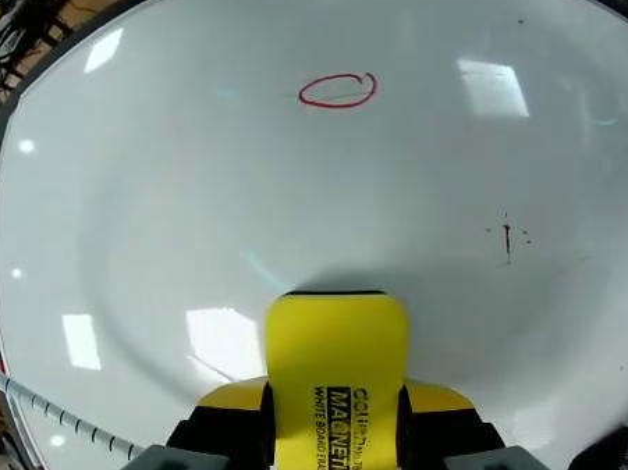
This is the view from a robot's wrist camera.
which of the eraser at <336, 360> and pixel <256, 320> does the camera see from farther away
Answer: Comparing the eraser at <336, 360> with pixel <256, 320>, the object at greater depth is pixel <256, 320>.
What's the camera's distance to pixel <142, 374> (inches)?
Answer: The distance from the camera to pixel <142, 374> comes out to 5.1 inches.
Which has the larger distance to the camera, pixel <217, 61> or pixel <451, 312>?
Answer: From the camera's viewpoint, the farther of pixel <217, 61> and pixel <451, 312> is pixel <217, 61>.
